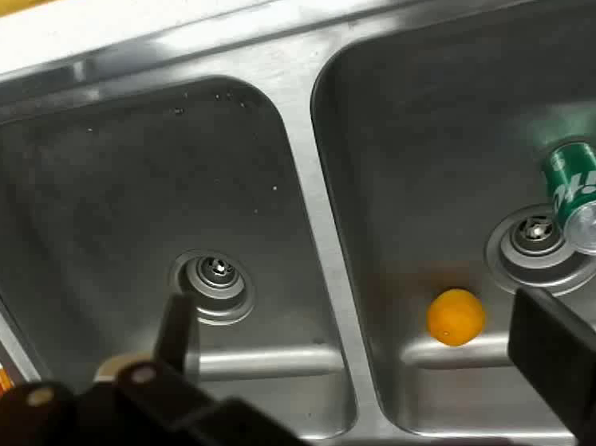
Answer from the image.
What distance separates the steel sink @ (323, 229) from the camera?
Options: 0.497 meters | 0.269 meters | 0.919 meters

0.497 meters

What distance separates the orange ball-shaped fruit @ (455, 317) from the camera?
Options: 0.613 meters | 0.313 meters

0.613 meters

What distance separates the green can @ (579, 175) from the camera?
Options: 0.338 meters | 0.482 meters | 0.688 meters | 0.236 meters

0.482 meters

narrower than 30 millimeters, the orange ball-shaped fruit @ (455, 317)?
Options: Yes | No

No

